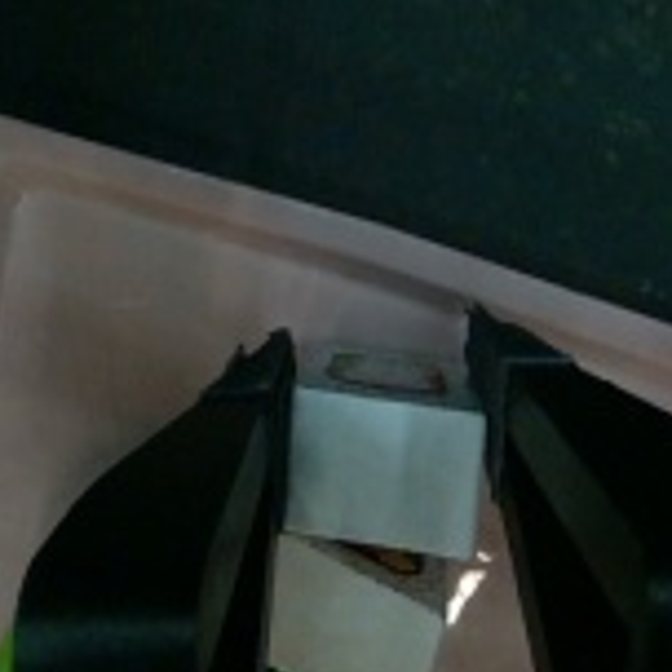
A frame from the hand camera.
Of the surface at (x=537, y=510) and the surface at (x=130, y=391), which is a longer way from the camera?
=> the surface at (x=130, y=391)
Of the surface at (x=625, y=205) and the surface at (x=223, y=462), which is a longer way from the camera?
=> the surface at (x=625, y=205)
Of the salmon-pink plate located at (x=86, y=289) and the surface at (x=643, y=148), which is a longer way from the camera?
=> the salmon-pink plate located at (x=86, y=289)
Tell me if the surface at (x=156, y=130) is nearer to the camera than 11 inches.
=> yes
What's the range from the camera to the surface at (x=559, y=240)?
=> 6.9 inches
